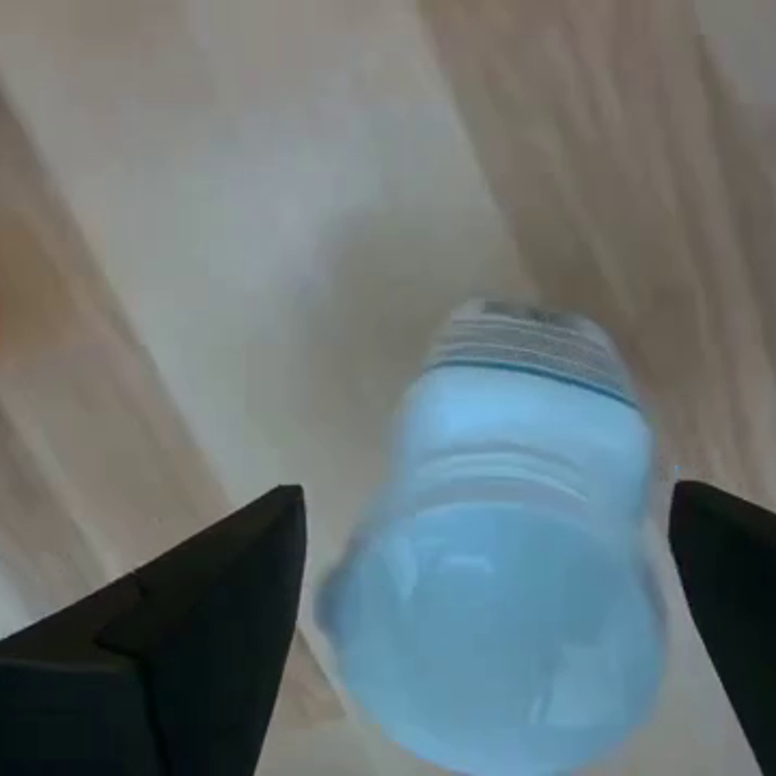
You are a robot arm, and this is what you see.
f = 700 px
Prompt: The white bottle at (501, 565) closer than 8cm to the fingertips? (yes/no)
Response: Yes.

